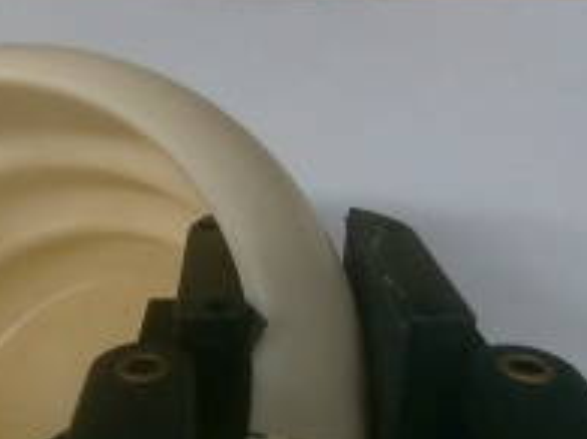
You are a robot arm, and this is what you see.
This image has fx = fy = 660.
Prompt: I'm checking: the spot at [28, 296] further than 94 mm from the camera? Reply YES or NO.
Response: YES

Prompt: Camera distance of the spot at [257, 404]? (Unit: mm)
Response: Around 77 mm

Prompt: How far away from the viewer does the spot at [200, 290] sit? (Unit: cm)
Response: Around 8.0 cm

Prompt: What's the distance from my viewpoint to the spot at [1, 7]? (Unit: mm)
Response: Around 279 mm

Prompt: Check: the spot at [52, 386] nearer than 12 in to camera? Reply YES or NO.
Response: YES

